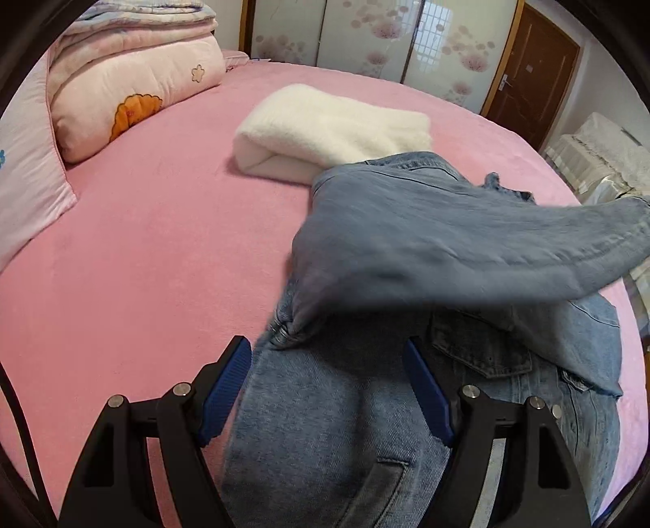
quick q: the denim jacket @ [325, 427] under 0.09 m from the cam? Write 1 for yes and 0 for no.
Answer:
0
Between point [209, 157] and the pink bed @ [142, 244], what's closest to the camera? Answer in a sentence.
Answer:
The nearer to the camera, of point [209, 157] and the pink bed @ [142, 244], is the pink bed @ [142, 244].
Quick one: depth of point [190, 375] in metres? Answer in a sentence.
Answer:
Seen from the camera, point [190, 375] lies at a depth of 0.127 m.
From where this photo was taken, how far away is point [270, 374] in metres? Answer in a sentence.
Answer:
Point [270, 374] has a depth from the camera of 0.129 m.
I'd like to know the distance between the denim jacket @ [325, 427] and the pink bed @ [142, 244]. (in metres) Answer in a sentence.
Answer:
The vector from the denim jacket @ [325, 427] to the pink bed @ [142, 244] has a length of 0.204 m.
I'd like the distance from the camera to point [398, 127]. (in metres) Answer in a sentence.
Answer:
The camera's distance to point [398, 127] comes out to 0.283 m.
